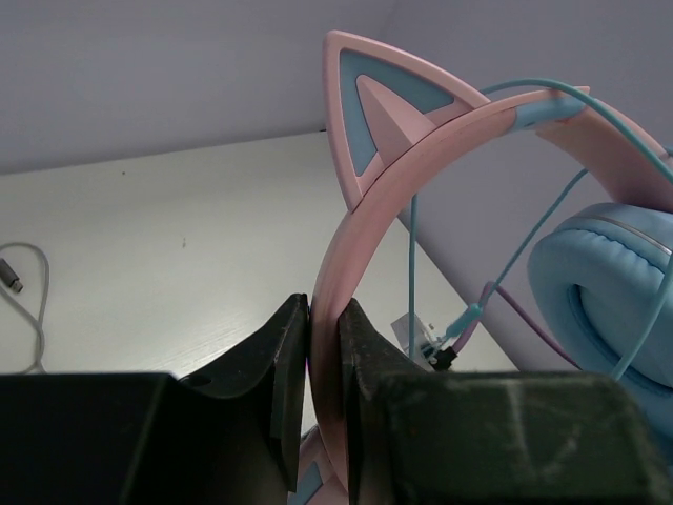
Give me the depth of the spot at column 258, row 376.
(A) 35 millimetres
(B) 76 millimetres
B
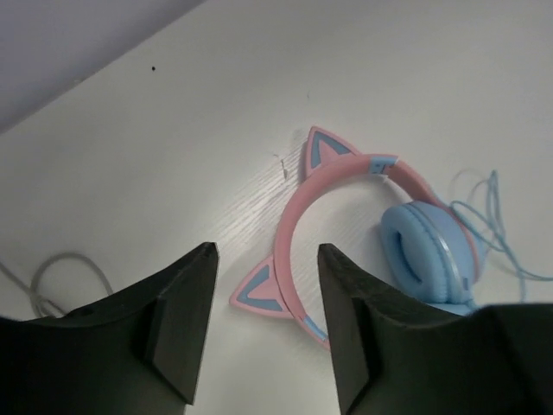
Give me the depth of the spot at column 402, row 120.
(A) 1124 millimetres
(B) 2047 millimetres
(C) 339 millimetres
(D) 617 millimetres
C
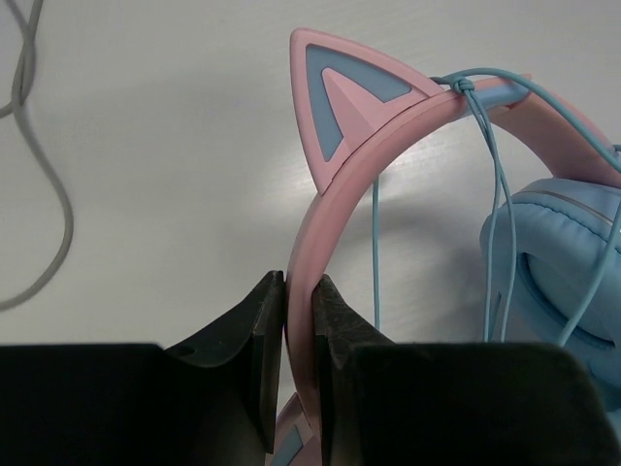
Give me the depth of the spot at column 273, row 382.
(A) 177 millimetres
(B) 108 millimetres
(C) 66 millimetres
B
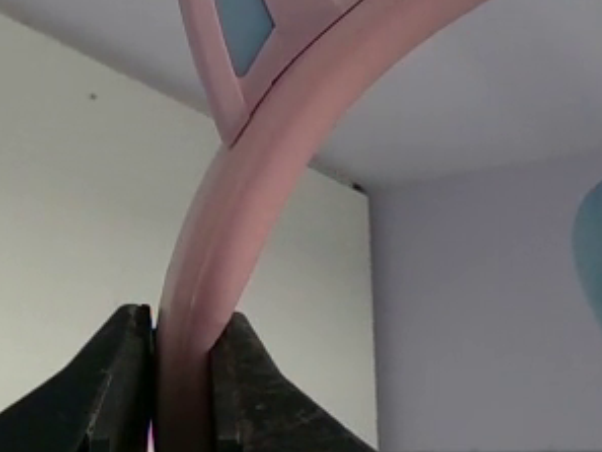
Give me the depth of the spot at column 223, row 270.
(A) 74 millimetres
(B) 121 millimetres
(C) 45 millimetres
B
